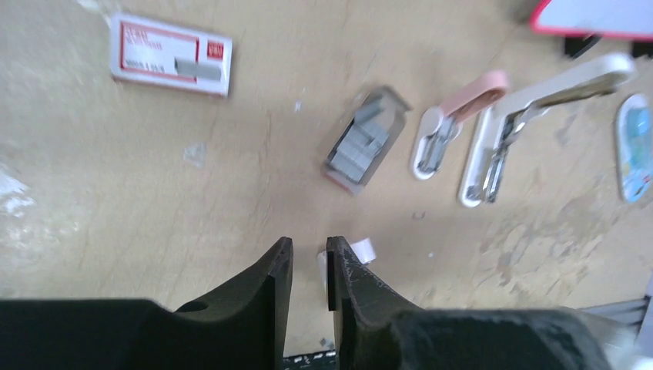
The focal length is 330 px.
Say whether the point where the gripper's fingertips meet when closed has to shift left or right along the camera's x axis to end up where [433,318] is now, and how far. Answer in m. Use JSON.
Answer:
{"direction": "right", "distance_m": 0.018}

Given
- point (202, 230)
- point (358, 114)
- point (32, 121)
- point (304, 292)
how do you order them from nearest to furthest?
point (32, 121), point (202, 230), point (358, 114), point (304, 292)

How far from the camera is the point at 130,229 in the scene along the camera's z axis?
0.753 feet

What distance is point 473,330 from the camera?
1.24 inches

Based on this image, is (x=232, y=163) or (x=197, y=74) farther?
(x=232, y=163)

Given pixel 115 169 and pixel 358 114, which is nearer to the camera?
pixel 115 169

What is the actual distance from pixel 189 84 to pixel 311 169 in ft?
0.365

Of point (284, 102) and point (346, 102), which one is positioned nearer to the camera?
point (284, 102)

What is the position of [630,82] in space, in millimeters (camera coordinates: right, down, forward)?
(400, -141, 438)

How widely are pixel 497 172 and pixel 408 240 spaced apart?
0.362ft

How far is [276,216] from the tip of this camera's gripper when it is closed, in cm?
13.0

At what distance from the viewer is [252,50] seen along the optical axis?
0.238 metres

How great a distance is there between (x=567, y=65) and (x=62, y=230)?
20.07 inches

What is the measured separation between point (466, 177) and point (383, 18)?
0.174 meters

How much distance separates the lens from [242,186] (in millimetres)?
256

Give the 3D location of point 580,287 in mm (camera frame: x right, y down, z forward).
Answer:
(378, 151, 497)

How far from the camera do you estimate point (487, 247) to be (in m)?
0.389

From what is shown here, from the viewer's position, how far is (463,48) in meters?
0.314

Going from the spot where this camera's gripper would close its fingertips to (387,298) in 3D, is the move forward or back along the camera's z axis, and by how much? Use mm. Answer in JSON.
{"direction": "back", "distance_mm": 69}

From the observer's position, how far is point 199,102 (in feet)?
0.757

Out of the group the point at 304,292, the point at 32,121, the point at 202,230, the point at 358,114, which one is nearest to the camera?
the point at 32,121

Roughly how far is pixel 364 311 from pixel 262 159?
0.203 meters

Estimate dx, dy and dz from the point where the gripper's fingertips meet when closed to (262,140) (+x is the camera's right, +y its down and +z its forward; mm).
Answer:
(-45, -61, 107)

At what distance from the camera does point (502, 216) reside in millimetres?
388

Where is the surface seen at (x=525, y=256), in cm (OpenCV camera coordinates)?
(25.0, 8.8, 42.3)

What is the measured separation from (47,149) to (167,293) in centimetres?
12.4

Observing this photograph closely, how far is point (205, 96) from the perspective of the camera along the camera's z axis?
231mm
